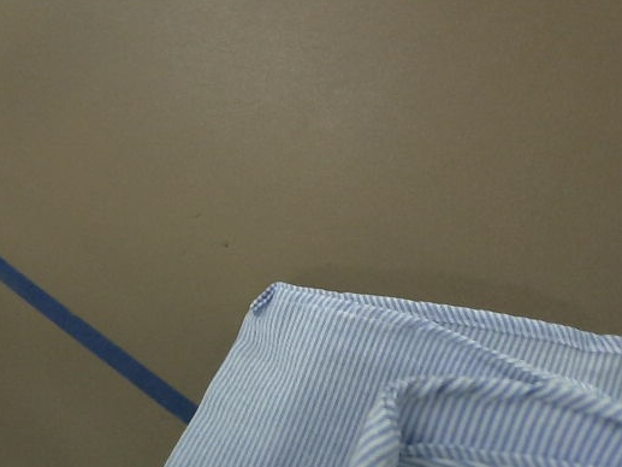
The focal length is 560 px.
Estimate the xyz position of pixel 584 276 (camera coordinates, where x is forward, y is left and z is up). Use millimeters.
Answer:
(210, -103, -16)

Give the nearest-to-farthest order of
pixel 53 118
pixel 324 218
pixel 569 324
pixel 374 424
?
1. pixel 374 424
2. pixel 569 324
3. pixel 324 218
4. pixel 53 118

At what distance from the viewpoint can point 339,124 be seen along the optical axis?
0.25 m

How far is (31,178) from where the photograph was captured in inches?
11.45

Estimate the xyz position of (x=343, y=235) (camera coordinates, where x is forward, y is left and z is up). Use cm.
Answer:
(23.8, -1.4, -0.1)

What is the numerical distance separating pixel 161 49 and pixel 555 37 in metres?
0.18

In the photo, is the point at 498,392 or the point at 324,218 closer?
the point at 498,392

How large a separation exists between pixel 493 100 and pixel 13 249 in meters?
0.24

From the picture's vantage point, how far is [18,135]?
29.8 centimetres

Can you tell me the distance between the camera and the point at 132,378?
25.4cm

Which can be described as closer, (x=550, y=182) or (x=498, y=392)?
(x=498, y=392)

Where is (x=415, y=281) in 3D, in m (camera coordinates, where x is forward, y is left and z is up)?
(0.226, -0.043, -0.019)

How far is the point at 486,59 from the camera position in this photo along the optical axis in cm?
23.4

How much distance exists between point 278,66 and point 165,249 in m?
0.10

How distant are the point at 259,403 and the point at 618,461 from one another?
0.12 m

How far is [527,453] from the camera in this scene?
0.18 m

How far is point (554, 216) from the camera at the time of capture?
0.22 meters

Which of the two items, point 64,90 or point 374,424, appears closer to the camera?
point 374,424

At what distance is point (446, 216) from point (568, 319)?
60 millimetres

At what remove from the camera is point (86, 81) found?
292 mm

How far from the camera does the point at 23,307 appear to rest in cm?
27.8

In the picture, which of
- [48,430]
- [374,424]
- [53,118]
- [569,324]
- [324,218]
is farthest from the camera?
[53,118]

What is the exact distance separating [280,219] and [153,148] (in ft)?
0.26
